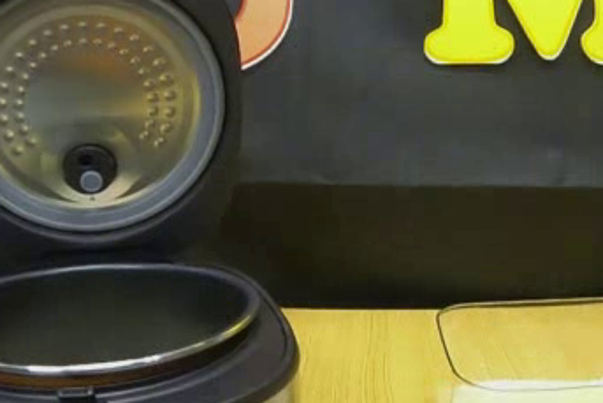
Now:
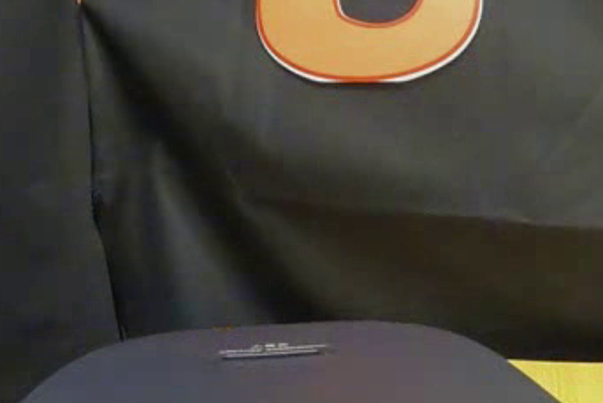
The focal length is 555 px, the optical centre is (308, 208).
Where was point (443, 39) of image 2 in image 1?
[259, 41]
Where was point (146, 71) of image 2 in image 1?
hidden
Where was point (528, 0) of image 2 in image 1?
[327, 6]
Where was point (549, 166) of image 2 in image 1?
[343, 137]
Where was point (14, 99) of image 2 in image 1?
out of view
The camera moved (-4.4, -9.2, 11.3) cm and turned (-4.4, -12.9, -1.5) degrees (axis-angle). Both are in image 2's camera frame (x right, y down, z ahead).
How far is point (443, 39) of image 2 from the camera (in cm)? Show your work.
In image 1: (259, 41)
Lens distortion: too large to triangulate
Depth by eye ≈ 51.4 cm
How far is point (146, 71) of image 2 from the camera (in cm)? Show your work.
In image 1: hidden, so can't triangulate
Depth by eye ≈ 66.4 cm
